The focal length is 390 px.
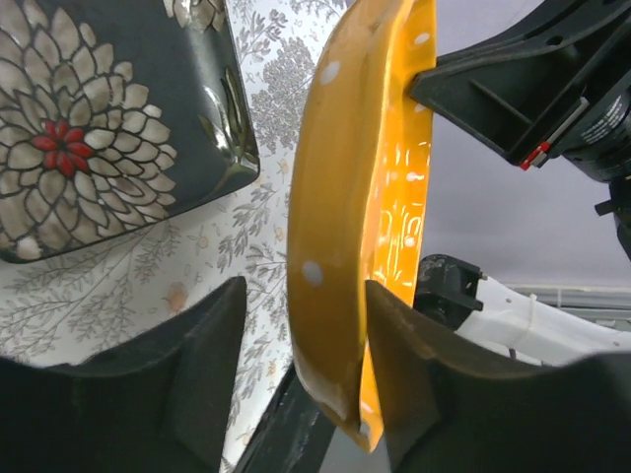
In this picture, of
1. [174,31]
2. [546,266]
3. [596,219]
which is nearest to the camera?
[174,31]

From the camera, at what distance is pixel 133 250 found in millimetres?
250

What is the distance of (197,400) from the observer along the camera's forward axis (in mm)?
82

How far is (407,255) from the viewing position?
259 mm

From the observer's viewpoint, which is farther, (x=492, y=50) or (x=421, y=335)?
(x=492, y=50)

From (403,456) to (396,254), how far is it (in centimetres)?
17.8

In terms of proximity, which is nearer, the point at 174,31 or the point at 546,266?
the point at 174,31

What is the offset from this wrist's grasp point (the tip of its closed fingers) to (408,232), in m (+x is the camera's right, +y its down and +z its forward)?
(0.069, -0.023, 0.110)

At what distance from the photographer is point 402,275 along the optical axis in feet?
0.838

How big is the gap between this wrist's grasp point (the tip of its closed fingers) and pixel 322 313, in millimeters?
54

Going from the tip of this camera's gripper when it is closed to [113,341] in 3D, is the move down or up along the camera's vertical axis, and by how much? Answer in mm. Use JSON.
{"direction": "down", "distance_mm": 44}

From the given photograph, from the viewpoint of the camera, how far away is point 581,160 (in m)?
0.273

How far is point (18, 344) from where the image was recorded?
0.635 ft

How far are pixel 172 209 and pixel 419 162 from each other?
16.0 cm

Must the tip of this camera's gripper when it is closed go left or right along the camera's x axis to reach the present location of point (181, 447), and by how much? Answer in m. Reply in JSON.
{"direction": "left", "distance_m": 0.023}

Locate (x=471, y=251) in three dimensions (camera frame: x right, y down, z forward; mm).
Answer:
(324, 23, 761)

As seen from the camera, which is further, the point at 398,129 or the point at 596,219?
the point at 596,219

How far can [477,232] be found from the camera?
0.729 m

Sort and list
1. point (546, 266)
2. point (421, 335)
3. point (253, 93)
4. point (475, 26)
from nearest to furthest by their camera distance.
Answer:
point (421, 335) → point (253, 93) → point (475, 26) → point (546, 266)

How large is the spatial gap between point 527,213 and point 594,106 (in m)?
0.499

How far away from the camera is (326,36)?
1.568 feet

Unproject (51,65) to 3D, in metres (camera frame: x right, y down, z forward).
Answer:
(-0.129, -0.088, 0.193)

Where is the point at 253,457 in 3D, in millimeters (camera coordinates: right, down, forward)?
(-48, 195, 344)

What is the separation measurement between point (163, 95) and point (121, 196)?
7.7 centimetres

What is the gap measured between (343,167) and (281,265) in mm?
304

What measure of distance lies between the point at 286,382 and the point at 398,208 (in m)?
0.228

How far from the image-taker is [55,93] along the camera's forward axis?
0.639 feet
